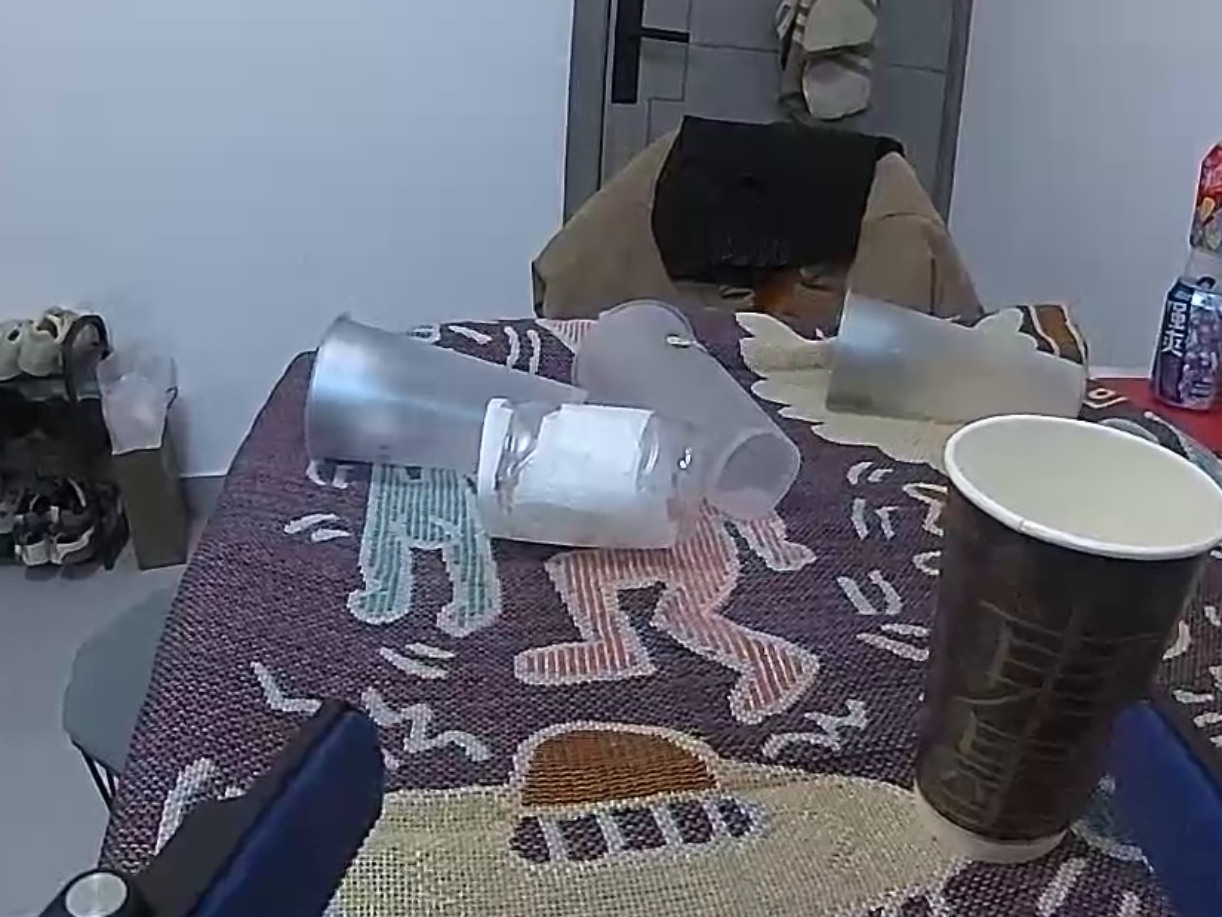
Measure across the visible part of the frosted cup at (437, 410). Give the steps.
Real size: about 6.7 cm
Opposite edges: (421, 465), (456, 352)
Size in the image = sqrt((456 - 421)^2 + (465 - 352)^2) = 118 px
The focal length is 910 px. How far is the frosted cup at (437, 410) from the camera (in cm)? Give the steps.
Depth = focal length * real size / size in the image = 910 * 6.7 / 118 = 51.7 cm
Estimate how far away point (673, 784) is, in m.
0.307
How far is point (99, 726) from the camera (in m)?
0.710
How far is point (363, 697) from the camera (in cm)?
33.2
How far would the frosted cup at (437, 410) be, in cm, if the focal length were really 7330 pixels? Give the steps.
Depth = focal length * real size / size in the image = 7330 * 6.7 / 118 = 416.2 cm
